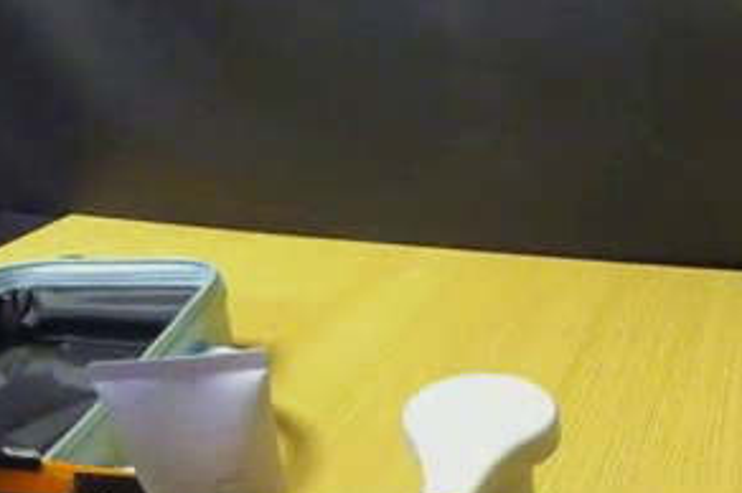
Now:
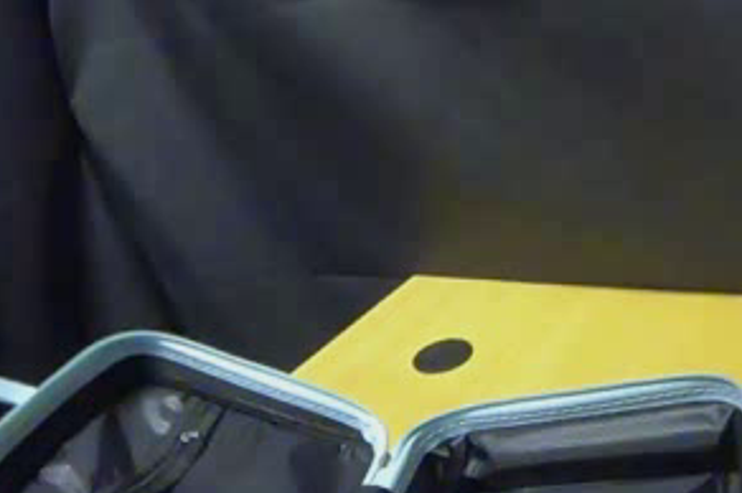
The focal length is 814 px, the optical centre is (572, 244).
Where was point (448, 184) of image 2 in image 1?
[98, 128]
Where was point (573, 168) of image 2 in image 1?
[178, 114]
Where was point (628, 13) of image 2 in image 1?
out of view
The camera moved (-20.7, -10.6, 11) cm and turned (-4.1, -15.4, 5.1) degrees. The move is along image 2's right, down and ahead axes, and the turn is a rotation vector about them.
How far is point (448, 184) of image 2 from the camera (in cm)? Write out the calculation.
Same point in image 1: (98, 128)
Lens distortion: too large to triangulate
Depth by eye ≈ 79.5 cm
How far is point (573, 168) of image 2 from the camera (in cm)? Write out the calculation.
Same point in image 1: (178, 114)
Lens distortion: too large to triangulate
Depth by eye ≈ 73.0 cm
